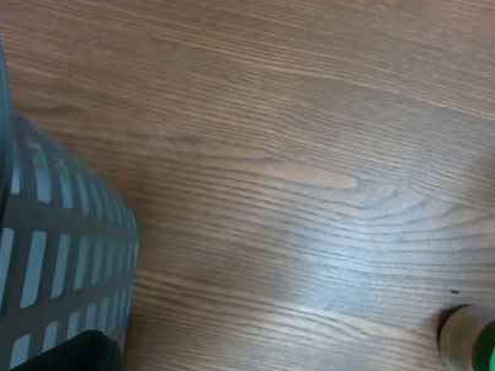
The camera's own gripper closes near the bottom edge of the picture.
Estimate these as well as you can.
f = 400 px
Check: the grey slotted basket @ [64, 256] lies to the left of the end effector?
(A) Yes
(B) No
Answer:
A
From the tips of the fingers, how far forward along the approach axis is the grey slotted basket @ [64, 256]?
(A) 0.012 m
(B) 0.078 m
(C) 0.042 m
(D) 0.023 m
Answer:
B
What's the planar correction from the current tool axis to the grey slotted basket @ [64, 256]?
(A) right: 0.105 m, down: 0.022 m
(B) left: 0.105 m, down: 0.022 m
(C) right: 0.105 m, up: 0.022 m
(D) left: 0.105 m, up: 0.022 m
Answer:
B
